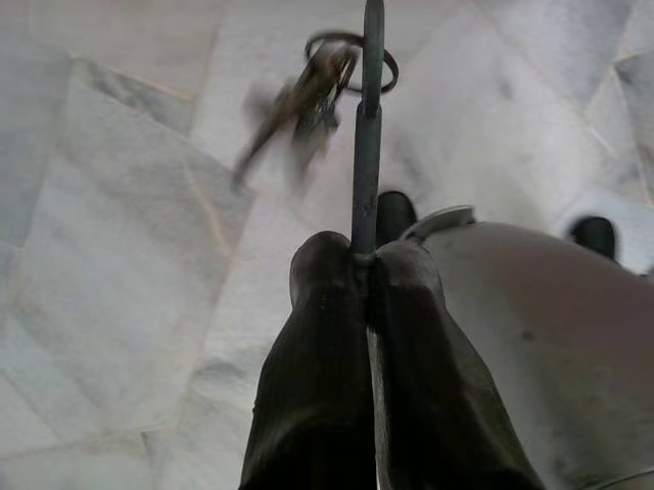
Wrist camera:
Tell me the distance from the camera to the thin grey rod near (364, 162).
(a) 17.3 cm
(b) 33.5 cm
(c) 64.7 cm
(d) 9.0 cm
(d)
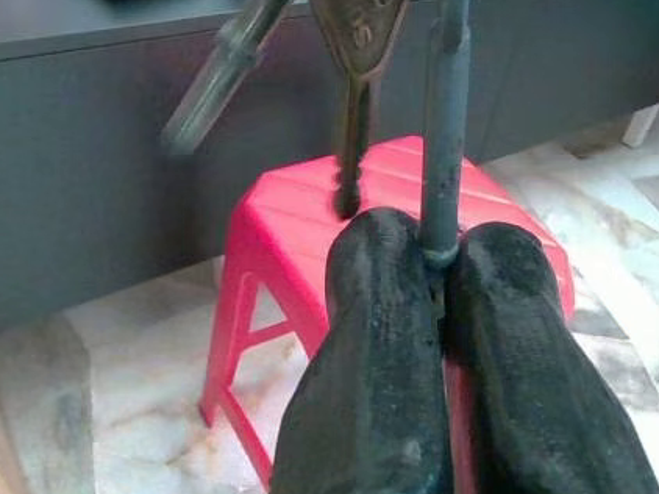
Tell me the distance from the camera to the thin upright metal hook near (445, 60).
(a) 4.1 cm
(b) 8.6 cm
(b)
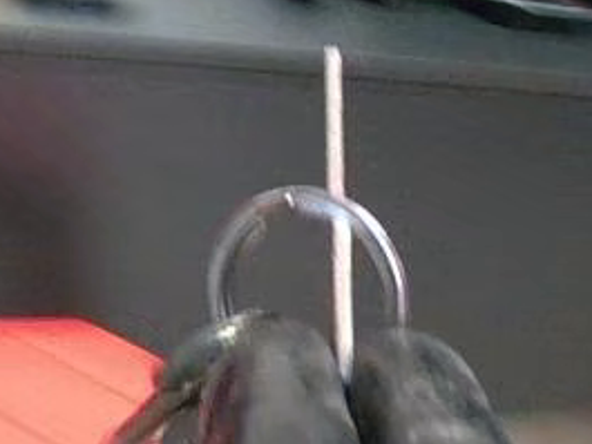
Tell me the distance from the camera to the point at (347, 5).
(a) 69.0 cm
(b) 97.7 cm
(a)
